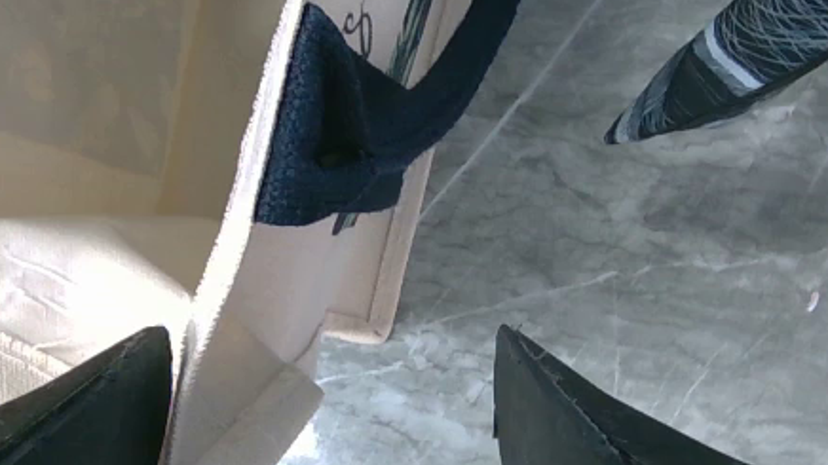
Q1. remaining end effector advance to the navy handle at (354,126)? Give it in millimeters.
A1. Roughly 21 millimeters ahead of the tips.

